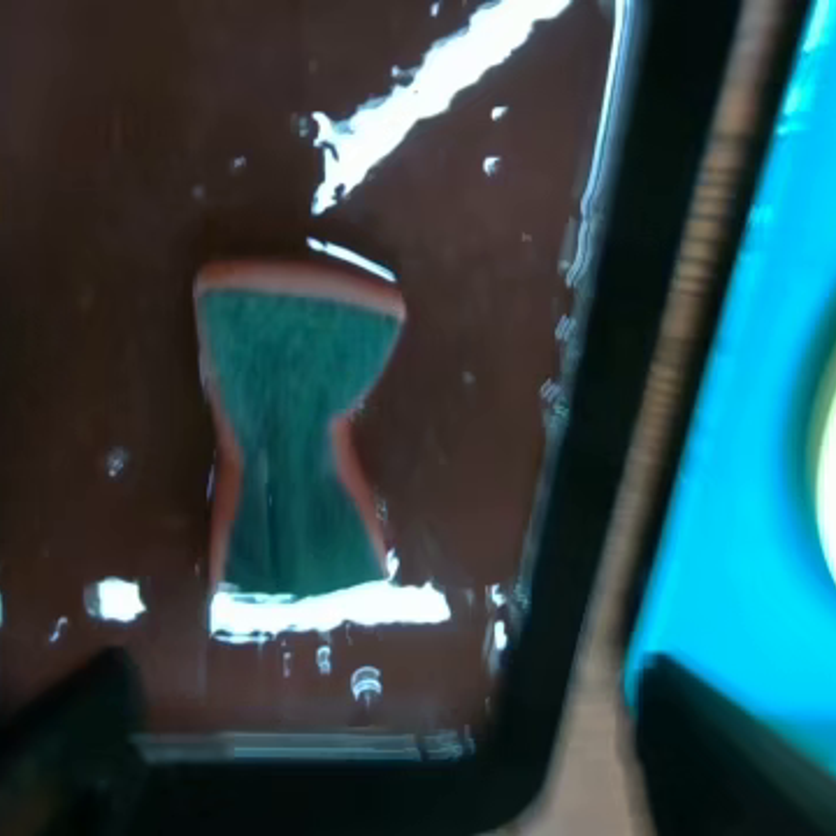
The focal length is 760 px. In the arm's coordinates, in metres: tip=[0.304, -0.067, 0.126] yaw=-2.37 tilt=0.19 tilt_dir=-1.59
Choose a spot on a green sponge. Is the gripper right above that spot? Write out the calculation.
Green sponge: at (298, 321)
Where the gripper would land: (325, 416)
Gap right in the image ≈ -0.006 m
Gap up in the image ≈ 0.025 m
Image right, in the arm's axes = (cos(yaw), sin(yaw)) = (cos(-2.37), sin(-2.37)) = (-0.717, -0.697)
Image up, in the arm's axes = (-sin(yaw), cos(yaw)) = (0.697, -0.717)
Move = gap right · image right + gap up · image up = -0.006 · (-0.717, -0.697) + 0.025 · (0.697, -0.717) = (0.022, -0.014) m
New position = tip + move = (0.304, -0.067) + (0.022, -0.014) = (0.326, -0.081) m
Distance to move = √(0.022² + (-0.014)²) = 0.026 m
Lined up (within 0.02 m)? 0.026 ≥ 0.02, so no
